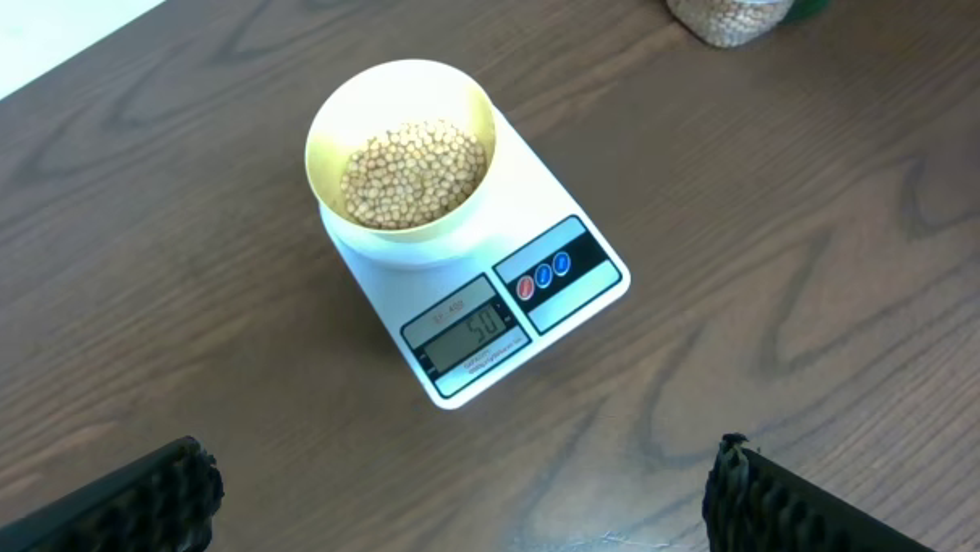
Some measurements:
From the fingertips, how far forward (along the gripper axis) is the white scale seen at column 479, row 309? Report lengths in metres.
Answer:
0.229
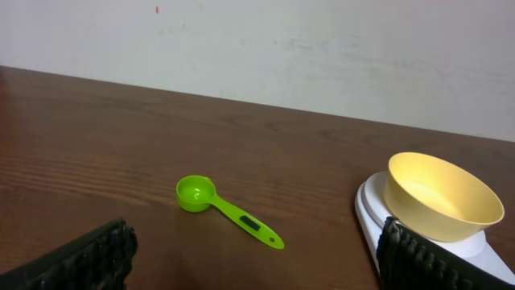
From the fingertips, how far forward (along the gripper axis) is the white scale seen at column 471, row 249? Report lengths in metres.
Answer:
0.135
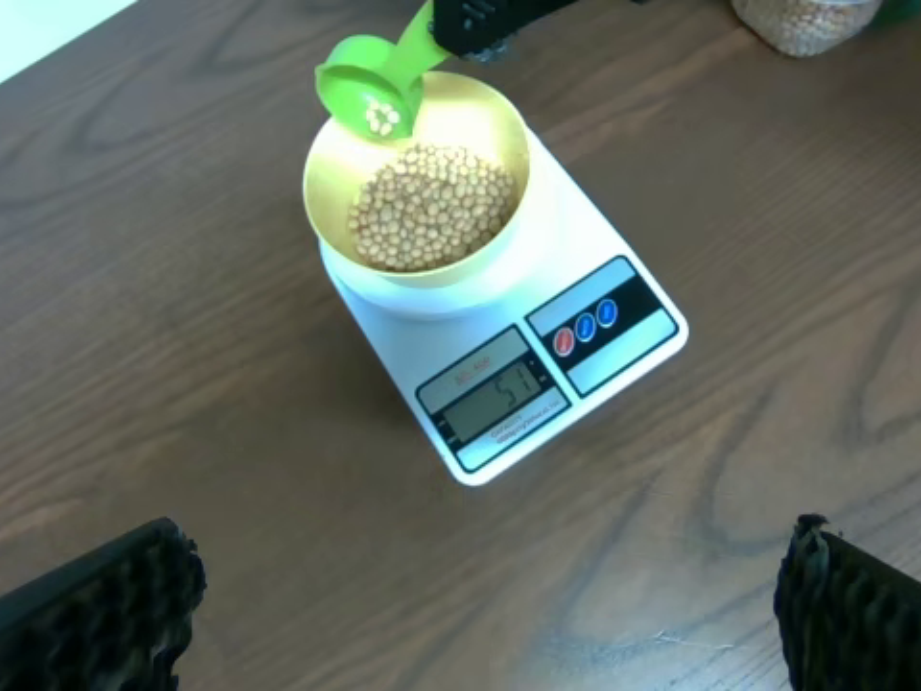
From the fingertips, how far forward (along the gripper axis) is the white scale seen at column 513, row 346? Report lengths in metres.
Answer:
0.237
